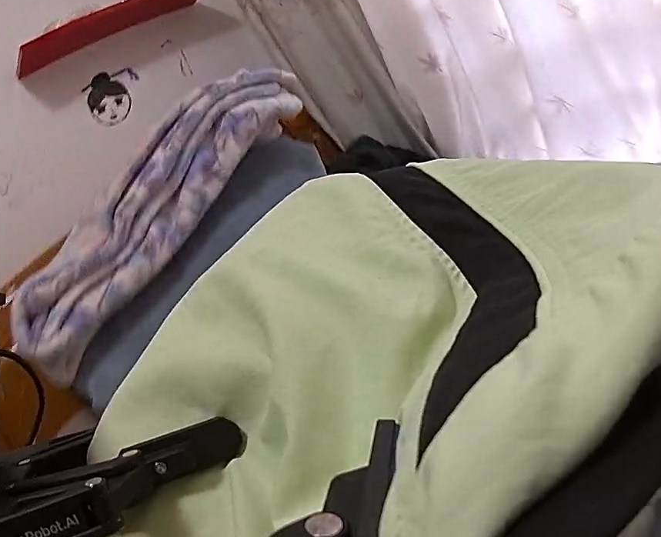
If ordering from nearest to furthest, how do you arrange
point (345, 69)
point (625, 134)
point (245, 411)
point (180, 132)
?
point (245, 411) → point (180, 132) → point (625, 134) → point (345, 69)

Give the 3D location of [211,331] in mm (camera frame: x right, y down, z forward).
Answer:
(-59, 30, 225)

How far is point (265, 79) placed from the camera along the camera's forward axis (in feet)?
2.751

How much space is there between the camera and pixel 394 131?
4.647 feet

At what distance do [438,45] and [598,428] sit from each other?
1.291 m

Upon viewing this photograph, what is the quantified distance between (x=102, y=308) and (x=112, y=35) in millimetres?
1131

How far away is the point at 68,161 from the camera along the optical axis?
1254mm

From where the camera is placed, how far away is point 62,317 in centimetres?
65.1

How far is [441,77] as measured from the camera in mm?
1224

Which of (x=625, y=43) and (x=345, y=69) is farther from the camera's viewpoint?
(x=345, y=69)

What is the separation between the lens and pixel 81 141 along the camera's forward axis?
1.279 m

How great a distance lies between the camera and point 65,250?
0.763 meters

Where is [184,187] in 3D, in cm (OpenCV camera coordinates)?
(-25.0, -13.8, 76.6)

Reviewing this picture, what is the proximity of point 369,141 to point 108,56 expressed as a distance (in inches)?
36.32

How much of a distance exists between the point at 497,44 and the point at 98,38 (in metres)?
1.226

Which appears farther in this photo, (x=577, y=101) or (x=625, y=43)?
(x=577, y=101)

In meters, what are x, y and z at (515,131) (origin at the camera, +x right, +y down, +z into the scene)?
(0.486, -0.380, 1.173)

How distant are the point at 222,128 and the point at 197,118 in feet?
0.166

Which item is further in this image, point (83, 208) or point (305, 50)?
point (305, 50)

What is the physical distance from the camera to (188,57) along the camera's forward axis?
58.25 inches

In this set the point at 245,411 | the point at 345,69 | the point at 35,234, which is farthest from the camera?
the point at 345,69

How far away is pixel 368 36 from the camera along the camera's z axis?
4.104 ft

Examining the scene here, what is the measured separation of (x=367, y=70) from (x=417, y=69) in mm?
189
